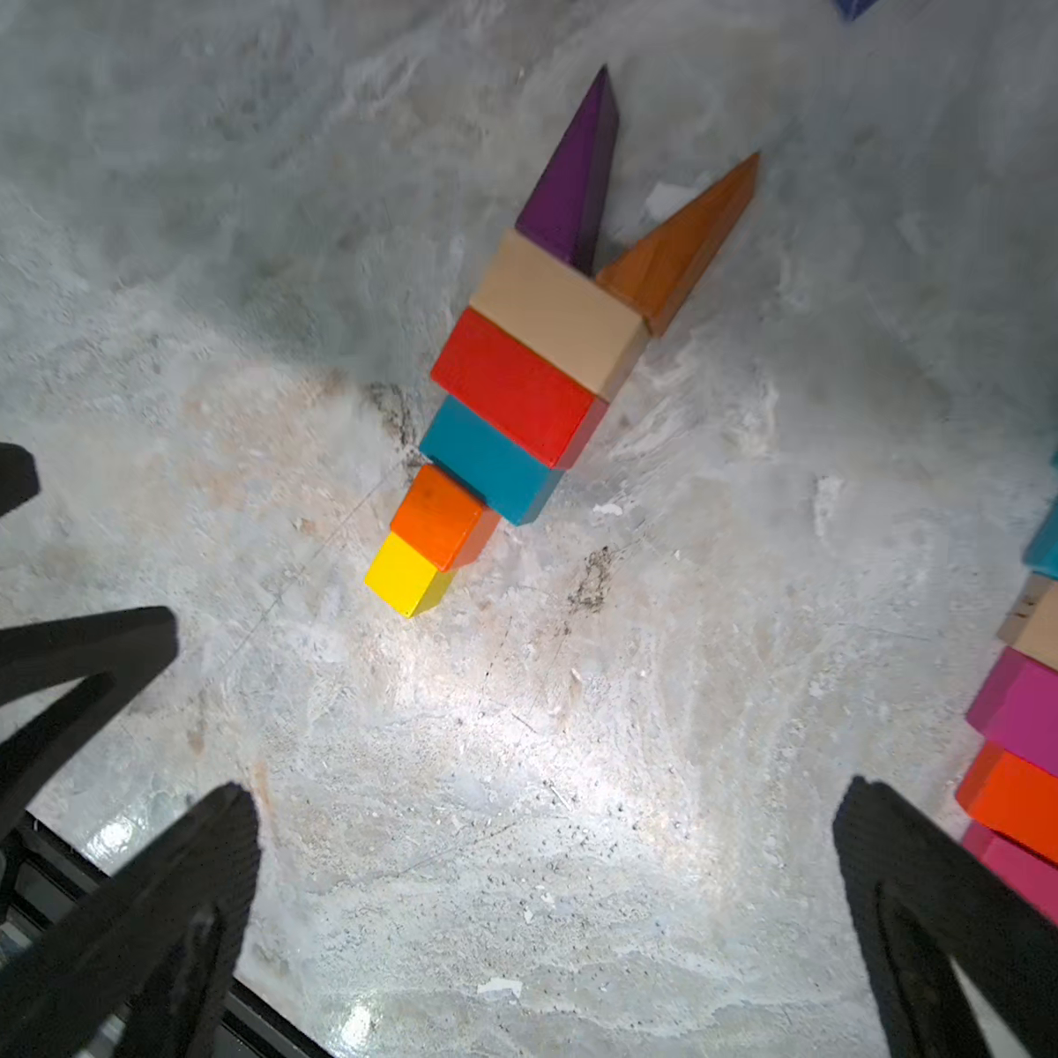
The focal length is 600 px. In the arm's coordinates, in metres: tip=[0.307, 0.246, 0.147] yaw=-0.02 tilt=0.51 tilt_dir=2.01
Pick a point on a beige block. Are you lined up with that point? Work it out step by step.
Beige block: at (569, 321)
Spot straight below the gripper: (632, 659)
Gap right in the picture ≈ -0.020 m
Gap up in the picture ≈ 0.117 m
Picture right, in the arm's axes = (cos(yaw), sin(yaw)) = (cos(-0.02), sin(-0.02)) = (1.000, -0.020)
Picture up, in the arm's axes = (-sin(yaw), cos(yaw)) = (0.020, 1.000)
Move = gap right * picture right + gap up * picture up = -0.020 * (1.000, -0.020) + 0.117 * (0.020, 1.000) = (-0.018, 0.117) m
Goal = tip + move = (0.307, 0.246) + (-0.018, 0.117) = (0.289, 0.363) m
Length of the move = sqrt((-0.018)^2 + 0.117^2) = 0.118 m
Lined up (within 0.02 m)? 0.118 >= 0.02, so no
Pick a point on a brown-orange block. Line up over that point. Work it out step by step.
Brown-orange block: at (1010, 795)
Spot straight below the gripper: (632, 659)
Gap right in the picture ≈ 0.124 m
Gap up in the picture ≈ -0.032 m
Picture right, in the arm's axes = (cos(yaw), sin(yaw)) = (cos(-0.02), sin(-0.02)) = (1.000, -0.020)
Picture up, in the arm's axes = (-sin(yaw), cos(yaw)) = (0.020, 1.000)
Move = gap right * picture right + gap up * picture up = 0.124 * (1.000, -0.020) + (-0.032) * (0.020, 1.000) = (0.123, -0.034) m
Goal = tip + move = (0.307, 0.246) + (0.123, -0.034) = (0.430, 0.212) m
Length of the move = sqrt(0.123^2 + (-0.034)^2) = 0.128 m
Lined up to begin with (within 0.02 m)? 0.128 >= 0.02, so no
